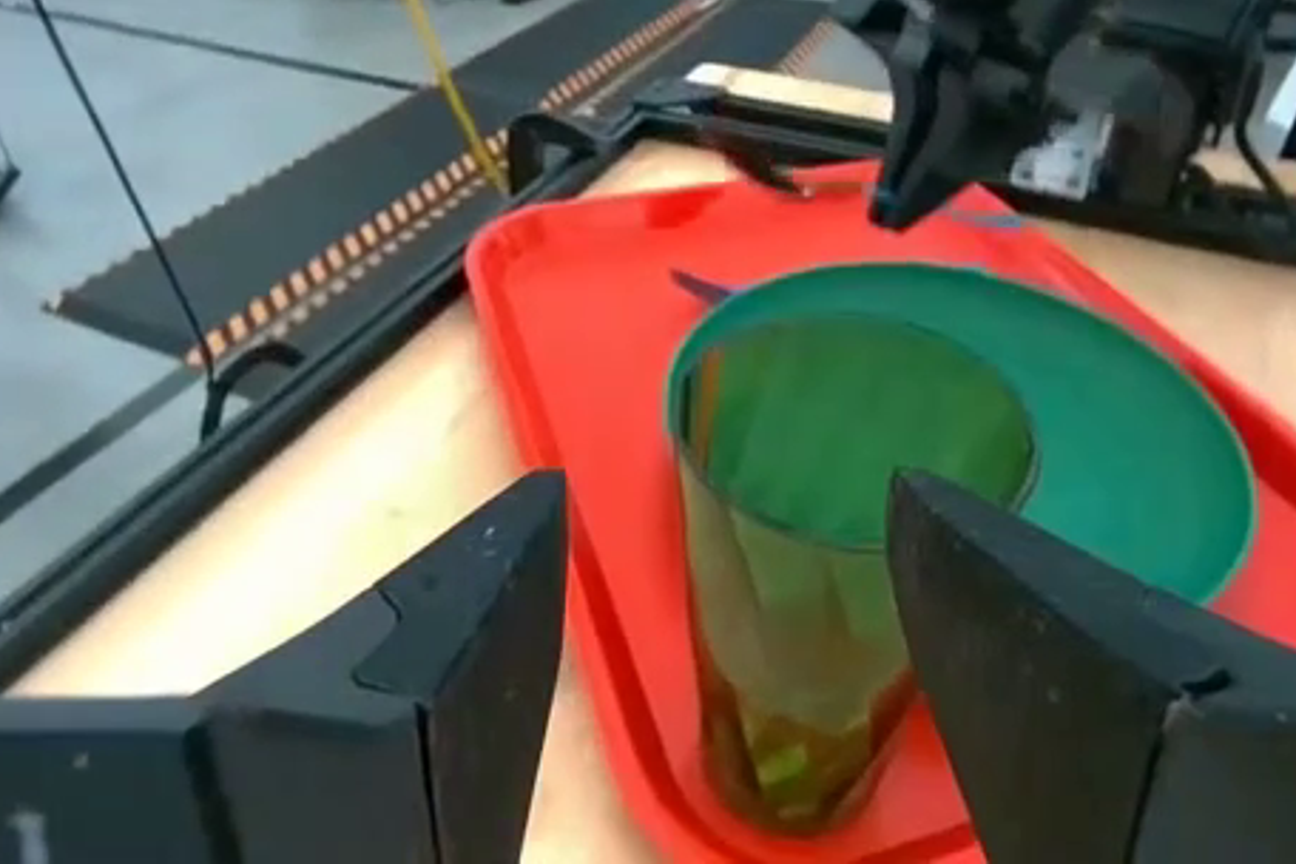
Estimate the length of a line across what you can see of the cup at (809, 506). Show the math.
Real size ≈ 13.8 cm
Endpoints: (699, 718), (905, 322)
Size in the image = √((905 - 699)² + (718 - 322)²) = 446 px
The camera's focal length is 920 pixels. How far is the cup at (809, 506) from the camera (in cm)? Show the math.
Depth = focal length · real size / size in the image = 920 · 13.8 / 446 = 28.5 cm
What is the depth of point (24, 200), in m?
2.527
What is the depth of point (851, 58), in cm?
326.2
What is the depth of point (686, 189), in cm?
62.0
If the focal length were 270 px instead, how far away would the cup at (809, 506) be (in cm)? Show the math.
Depth = focal length · real size / size in the image = 270 · 13.8 / 446 = 8.4 cm
